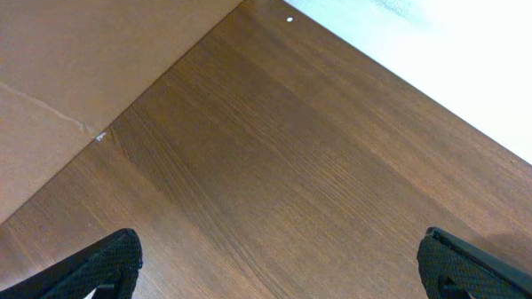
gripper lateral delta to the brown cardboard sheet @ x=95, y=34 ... Left: 26.1 centimeters
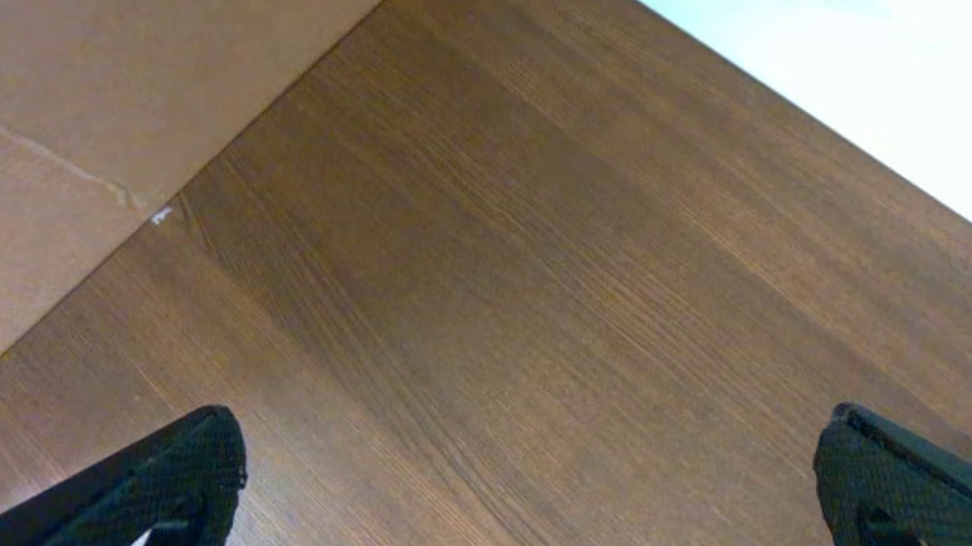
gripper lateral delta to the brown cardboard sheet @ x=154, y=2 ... Left: 25.9 centimeters
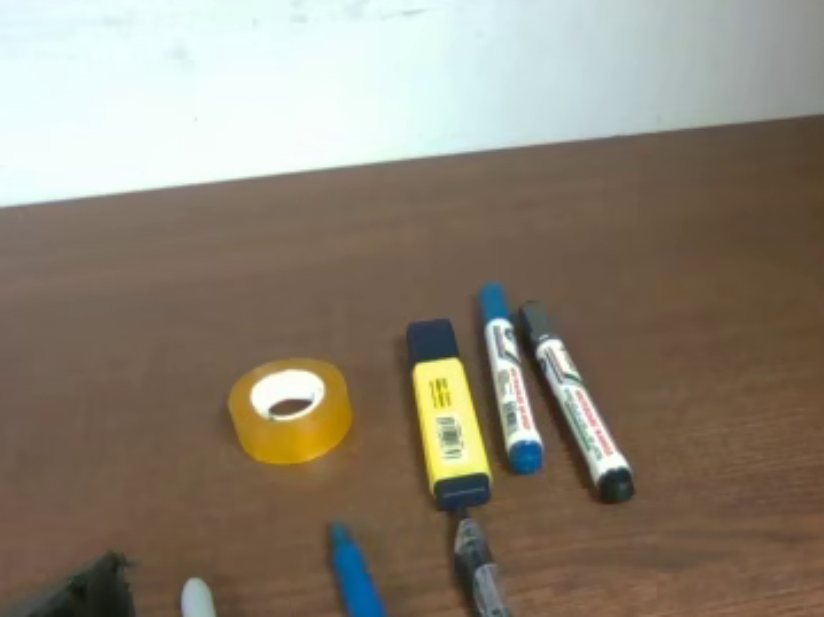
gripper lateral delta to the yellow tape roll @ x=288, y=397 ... Left: 10.3 centimeters
